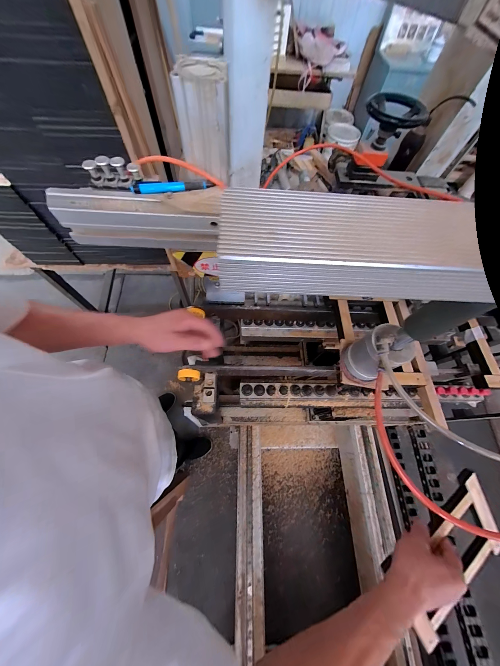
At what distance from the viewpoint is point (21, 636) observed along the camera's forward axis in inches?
5.12

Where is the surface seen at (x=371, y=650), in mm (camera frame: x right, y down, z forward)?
(139, 362, 255)

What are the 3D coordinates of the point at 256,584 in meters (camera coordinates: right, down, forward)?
(0.026, 0.996, 0.887)

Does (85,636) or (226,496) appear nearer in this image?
(85,636)

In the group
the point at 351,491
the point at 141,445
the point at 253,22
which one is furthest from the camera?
the point at 351,491

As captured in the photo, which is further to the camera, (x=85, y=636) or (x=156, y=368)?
(x=156, y=368)

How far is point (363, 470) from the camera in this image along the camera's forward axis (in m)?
1.09

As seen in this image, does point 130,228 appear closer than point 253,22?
Yes

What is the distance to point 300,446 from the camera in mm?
1328

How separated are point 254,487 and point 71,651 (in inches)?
39.55

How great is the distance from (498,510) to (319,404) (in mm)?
1798

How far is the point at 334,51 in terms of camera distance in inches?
69.66

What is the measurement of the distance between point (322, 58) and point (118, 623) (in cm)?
303.6

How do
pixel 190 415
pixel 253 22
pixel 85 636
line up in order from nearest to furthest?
pixel 85 636, pixel 253 22, pixel 190 415

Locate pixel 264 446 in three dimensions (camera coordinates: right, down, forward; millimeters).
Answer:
(86, 661, 1304)

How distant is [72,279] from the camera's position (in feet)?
6.33

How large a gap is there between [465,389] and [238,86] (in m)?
1.05

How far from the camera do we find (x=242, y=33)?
1.758ft

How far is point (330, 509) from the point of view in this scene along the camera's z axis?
4.192ft

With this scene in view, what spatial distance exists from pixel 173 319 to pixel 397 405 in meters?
0.66

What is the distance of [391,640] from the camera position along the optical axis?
26.2 cm

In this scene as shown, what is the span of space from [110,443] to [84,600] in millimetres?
136

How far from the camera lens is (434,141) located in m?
0.78
